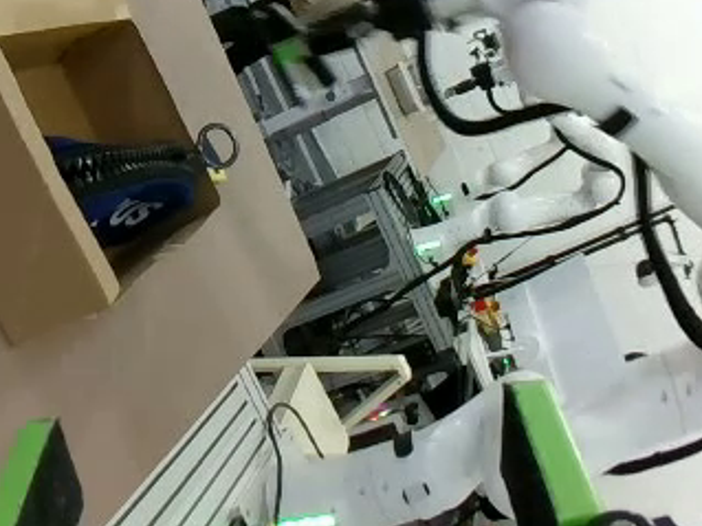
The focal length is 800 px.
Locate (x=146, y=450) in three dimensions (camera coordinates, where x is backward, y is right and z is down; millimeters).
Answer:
(-598, -157, 148)

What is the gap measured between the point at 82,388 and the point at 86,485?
0.241 ft

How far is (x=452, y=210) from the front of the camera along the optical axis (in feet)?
9.419

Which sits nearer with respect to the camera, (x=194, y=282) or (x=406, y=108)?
(x=194, y=282)

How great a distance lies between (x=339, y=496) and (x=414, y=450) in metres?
0.113

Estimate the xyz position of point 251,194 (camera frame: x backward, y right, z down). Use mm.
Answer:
(-1013, -126, -87)

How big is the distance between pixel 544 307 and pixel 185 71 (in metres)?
2.109

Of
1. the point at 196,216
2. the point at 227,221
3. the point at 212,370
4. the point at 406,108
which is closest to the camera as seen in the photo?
the point at 196,216

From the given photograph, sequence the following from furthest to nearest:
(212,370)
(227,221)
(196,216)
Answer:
1. (227,221)
2. (212,370)
3. (196,216)

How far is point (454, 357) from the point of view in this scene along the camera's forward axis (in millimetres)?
2817

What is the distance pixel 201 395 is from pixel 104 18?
13.49 inches

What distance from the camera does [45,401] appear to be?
50.7cm

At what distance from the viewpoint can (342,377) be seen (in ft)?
5.481

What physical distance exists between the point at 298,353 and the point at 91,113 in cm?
226.4

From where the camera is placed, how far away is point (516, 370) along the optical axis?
9.160 ft

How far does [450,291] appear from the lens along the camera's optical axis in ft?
9.002

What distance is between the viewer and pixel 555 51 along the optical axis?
2.477 ft

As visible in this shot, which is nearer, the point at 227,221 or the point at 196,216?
the point at 196,216

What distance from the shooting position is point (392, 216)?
2.590m

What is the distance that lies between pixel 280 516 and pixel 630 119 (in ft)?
2.115

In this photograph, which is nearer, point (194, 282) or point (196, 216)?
point (196, 216)

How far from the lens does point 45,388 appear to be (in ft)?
1.677

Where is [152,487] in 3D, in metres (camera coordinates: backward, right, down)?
(-0.817, -0.207, 0.244)
